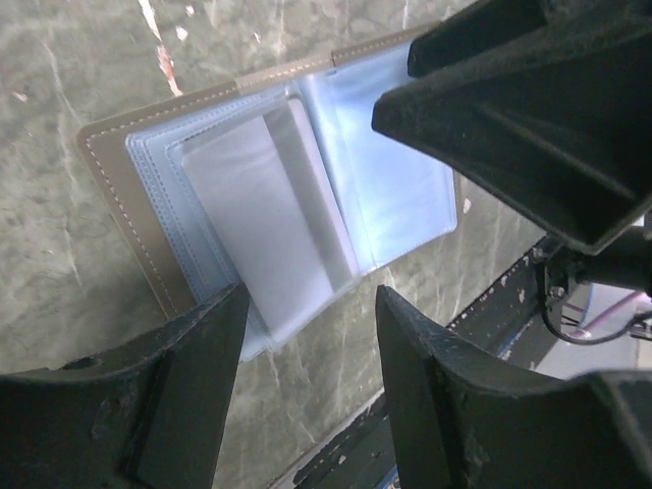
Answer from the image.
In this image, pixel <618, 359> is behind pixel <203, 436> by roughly 51.8 cm.
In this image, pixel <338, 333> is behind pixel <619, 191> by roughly 10.3 cm.
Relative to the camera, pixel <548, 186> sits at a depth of 12.0 cm.
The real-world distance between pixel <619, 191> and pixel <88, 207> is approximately 15.4 cm.
